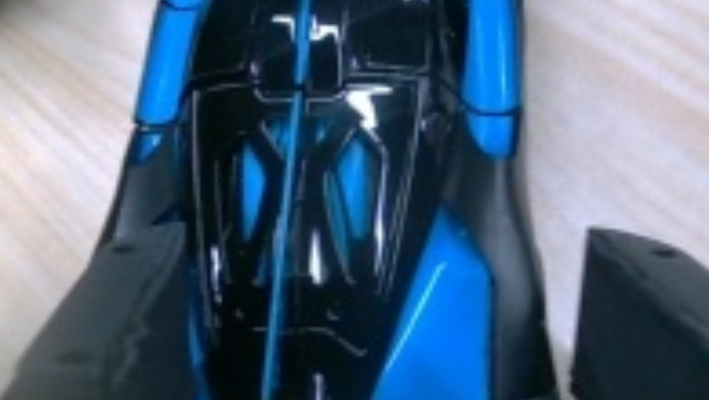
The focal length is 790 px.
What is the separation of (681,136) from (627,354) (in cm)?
6.9

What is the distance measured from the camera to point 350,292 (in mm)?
88

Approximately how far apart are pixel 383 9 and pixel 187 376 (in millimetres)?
50

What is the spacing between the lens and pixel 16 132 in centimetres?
16.4

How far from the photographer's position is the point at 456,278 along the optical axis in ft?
0.292

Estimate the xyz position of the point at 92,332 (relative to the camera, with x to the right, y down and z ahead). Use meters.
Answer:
(-0.024, 0.012, 0.071)

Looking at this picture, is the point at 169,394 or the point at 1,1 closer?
the point at 169,394

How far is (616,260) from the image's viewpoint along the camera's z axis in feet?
0.285

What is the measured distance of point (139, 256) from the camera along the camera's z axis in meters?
0.086

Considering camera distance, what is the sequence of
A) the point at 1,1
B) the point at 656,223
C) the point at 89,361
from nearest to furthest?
the point at 89,361 < the point at 656,223 < the point at 1,1

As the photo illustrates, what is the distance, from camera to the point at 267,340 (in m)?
0.087

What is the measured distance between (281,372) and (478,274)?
25 millimetres

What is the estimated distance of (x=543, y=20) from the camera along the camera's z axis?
0.156 meters

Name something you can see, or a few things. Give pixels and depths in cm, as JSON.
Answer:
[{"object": "blue car", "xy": [347, 147], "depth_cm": 9.3}]

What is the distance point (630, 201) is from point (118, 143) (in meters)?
0.098

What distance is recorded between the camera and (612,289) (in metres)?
0.086

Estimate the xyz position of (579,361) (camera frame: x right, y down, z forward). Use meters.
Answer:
(0.026, 0.019, 0.092)
